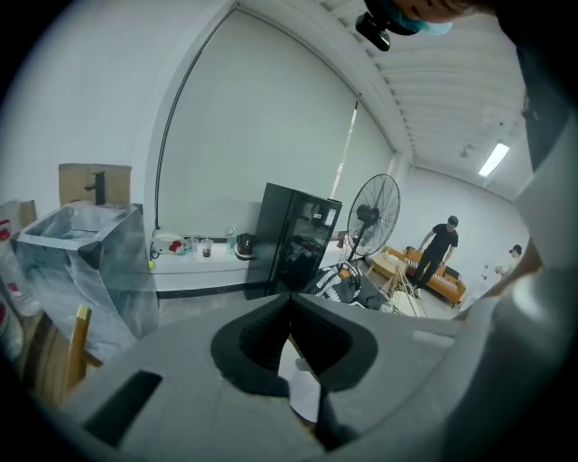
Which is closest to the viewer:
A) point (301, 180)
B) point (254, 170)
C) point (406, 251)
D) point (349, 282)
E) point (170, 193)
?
point (349, 282)

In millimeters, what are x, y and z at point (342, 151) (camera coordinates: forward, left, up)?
(1532, -682, 963)

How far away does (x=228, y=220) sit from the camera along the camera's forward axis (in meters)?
1.115

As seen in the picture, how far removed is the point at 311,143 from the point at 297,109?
0.361 metres

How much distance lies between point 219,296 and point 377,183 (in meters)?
1.774

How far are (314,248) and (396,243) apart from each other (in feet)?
11.272

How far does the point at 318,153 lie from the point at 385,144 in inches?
73.09

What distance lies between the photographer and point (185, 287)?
35.54 inches

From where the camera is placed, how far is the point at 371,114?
157.0 centimetres

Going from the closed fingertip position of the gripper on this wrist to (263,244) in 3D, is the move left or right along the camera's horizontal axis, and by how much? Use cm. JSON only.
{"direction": "left", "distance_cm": 18.4}

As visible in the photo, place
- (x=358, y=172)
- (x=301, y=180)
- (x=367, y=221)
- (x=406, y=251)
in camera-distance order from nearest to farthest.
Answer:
(x=367, y=221) → (x=301, y=180) → (x=358, y=172) → (x=406, y=251)

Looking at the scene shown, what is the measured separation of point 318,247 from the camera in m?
0.906

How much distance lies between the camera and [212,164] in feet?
2.896

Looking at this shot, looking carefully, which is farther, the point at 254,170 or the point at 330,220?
the point at 254,170

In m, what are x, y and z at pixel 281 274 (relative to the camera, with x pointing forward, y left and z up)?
(0.825, 0.047, -0.300)

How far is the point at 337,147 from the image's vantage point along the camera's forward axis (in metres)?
1.465

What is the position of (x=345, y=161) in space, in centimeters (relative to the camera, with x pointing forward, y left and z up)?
(162.7, -74.7, 86.1)

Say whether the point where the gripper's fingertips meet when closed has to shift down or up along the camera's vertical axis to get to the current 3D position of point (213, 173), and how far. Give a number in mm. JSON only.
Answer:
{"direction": "up", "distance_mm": 455}

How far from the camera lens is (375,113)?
1.556 m

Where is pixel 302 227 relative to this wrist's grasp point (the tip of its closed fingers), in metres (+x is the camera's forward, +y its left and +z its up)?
(0.647, -0.071, 0.049)

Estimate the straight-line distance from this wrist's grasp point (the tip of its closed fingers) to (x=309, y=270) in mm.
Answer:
907

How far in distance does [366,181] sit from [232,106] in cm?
217.9

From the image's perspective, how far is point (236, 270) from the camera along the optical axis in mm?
1115

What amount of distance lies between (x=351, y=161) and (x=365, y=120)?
727 mm

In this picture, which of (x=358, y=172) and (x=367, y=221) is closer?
(x=367, y=221)

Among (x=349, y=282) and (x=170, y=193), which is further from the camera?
(x=170, y=193)

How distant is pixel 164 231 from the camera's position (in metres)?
0.795
